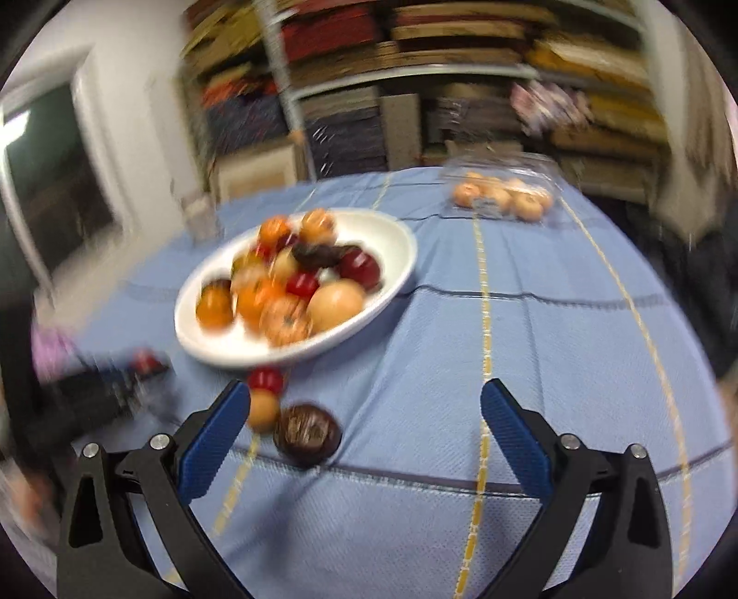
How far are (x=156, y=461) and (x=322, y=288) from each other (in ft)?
0.587

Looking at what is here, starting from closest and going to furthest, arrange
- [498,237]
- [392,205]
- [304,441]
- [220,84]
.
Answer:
1. [304,441]
2. [498,237]
3. [392,205]
4. [220,84]

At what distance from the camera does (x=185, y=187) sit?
129.5 cm

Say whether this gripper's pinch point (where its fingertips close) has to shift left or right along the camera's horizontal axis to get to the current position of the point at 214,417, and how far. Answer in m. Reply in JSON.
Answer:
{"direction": "left", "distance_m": 0.051}

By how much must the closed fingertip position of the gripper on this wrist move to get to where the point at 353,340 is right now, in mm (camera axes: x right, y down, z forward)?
(-10, -6, 99)

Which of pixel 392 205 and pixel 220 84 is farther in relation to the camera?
pixel 220 84

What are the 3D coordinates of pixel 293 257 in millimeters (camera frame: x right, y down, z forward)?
(-63, -41, 243)

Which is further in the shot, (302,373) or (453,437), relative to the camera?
(302,373)

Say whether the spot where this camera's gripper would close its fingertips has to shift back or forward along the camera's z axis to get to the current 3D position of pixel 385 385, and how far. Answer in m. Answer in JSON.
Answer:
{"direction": "forward", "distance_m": 0.061}

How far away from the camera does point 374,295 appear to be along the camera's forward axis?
25.0cm

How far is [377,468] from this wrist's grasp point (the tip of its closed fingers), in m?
0.064

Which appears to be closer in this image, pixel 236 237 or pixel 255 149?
pixel 236 237

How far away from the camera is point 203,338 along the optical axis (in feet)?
0.783

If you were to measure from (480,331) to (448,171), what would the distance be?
26.1cm

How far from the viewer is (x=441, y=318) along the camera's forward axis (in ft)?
0.751

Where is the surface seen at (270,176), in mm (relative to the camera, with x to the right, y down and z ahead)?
(-485, -650, 1294)

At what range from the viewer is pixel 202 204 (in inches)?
17.47

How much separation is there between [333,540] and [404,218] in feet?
1.235

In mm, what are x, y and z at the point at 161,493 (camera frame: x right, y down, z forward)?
(-49, 46, 43)

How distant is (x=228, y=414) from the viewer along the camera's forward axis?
0.293 ft

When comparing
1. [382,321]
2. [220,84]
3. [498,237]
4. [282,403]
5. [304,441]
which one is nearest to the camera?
[304,441]

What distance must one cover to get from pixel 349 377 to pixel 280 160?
4.439ft

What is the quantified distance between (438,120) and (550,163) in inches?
37.99

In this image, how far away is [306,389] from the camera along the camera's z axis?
0.200m

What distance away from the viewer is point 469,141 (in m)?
1.050

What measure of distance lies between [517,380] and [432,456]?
0.079 m

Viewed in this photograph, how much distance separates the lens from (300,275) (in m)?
0.247
